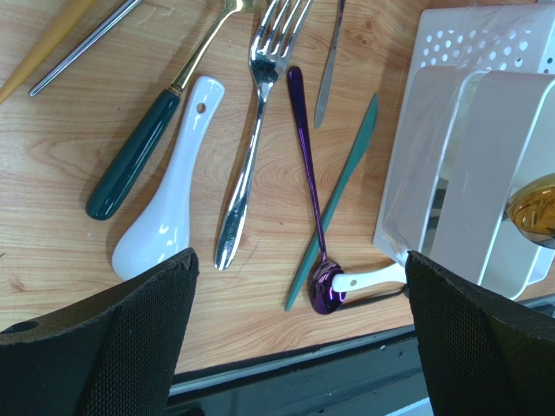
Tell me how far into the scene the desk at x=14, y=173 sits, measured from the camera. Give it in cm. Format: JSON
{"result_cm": 20.0}
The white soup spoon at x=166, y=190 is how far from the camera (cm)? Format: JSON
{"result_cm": 22.8}
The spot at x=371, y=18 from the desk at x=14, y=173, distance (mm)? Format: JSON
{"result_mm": 239}
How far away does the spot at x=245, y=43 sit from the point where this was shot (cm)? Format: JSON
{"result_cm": 22.8}
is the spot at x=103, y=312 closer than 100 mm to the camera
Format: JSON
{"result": true}
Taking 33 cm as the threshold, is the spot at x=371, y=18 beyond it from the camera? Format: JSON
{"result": false}
